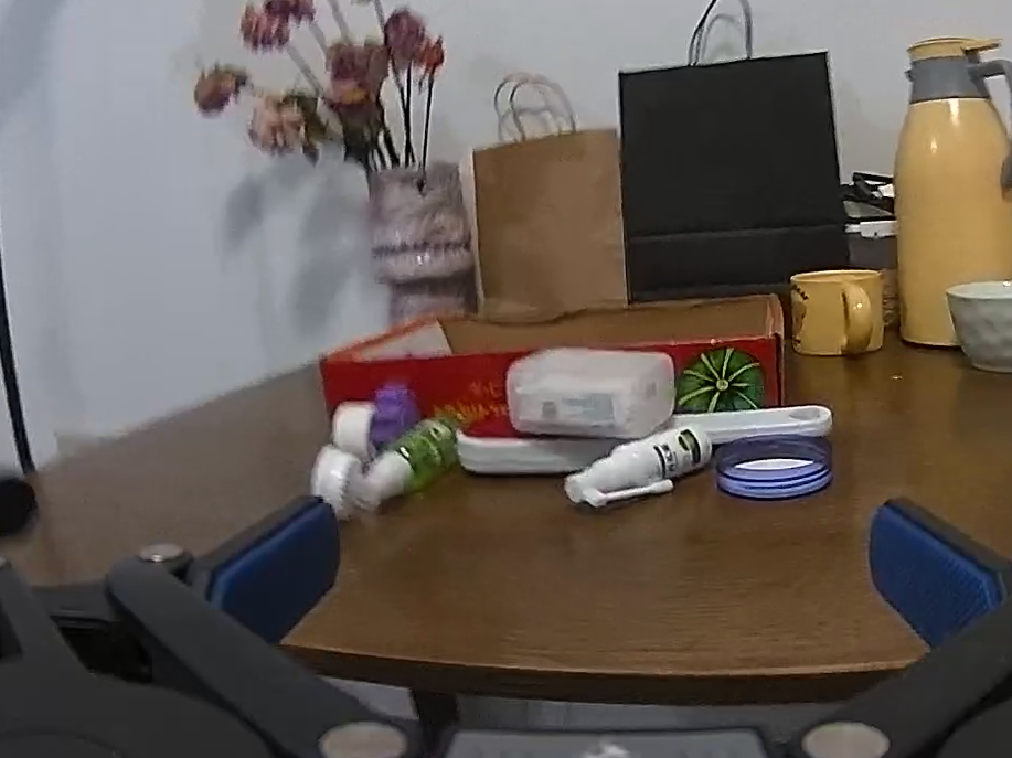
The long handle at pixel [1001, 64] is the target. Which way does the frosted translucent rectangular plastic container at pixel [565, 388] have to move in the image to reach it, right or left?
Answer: Right
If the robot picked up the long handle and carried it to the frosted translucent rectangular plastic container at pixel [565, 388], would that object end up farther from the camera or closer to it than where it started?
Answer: Closer
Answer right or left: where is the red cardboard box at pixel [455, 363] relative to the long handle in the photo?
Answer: Left
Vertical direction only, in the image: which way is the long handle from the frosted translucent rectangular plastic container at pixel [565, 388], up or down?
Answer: Up
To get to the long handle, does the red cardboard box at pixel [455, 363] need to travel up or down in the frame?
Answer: Up
